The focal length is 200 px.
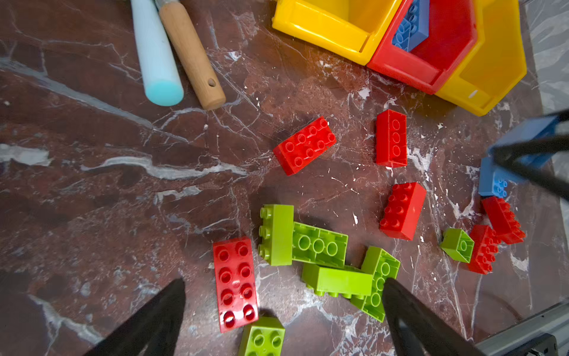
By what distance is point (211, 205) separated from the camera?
0.185 m

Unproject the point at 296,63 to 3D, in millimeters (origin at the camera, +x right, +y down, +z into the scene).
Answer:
(15, -126, 237)

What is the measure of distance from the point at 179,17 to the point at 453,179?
413 millimetres

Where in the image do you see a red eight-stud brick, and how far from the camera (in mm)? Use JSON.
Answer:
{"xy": [236, 283], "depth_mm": 167}

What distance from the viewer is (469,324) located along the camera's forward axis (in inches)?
11.67

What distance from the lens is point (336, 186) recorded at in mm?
239

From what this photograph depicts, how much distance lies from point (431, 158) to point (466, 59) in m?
0.125

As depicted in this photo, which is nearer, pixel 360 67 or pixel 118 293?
pixel 118 293

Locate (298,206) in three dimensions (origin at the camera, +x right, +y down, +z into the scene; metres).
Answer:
(0.017, 0.029, 0.217)

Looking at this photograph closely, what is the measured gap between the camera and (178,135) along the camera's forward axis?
18.1cm

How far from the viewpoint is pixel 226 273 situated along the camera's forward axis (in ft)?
0.539

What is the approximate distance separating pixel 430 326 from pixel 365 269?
0.175 meters

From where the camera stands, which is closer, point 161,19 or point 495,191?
point 161,19

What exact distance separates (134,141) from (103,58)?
69 millimetres

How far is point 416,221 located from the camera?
235mm

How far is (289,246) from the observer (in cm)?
17.5

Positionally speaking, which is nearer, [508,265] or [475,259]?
[475,259]

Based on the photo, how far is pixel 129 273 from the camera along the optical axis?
0.157m
